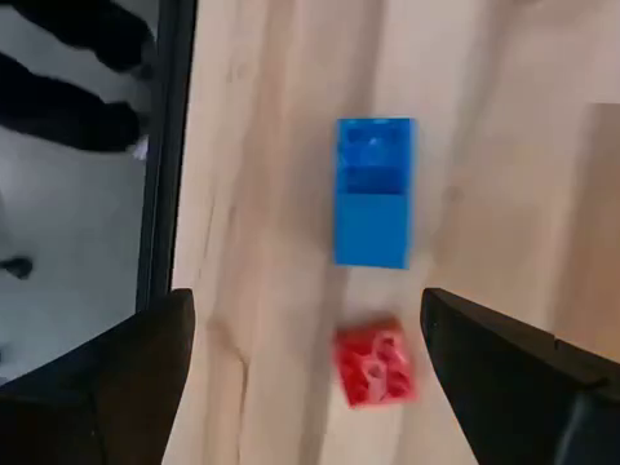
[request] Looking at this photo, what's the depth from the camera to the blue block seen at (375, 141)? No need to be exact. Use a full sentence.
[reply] The blue block seen at (375, 141) lies at roughly 7 inches from the camera.
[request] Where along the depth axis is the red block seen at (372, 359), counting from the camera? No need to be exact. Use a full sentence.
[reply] In camera coordinates, the red block seen at (372, 359) has a depth of 7 inches.
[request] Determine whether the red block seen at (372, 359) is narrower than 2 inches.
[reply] yes
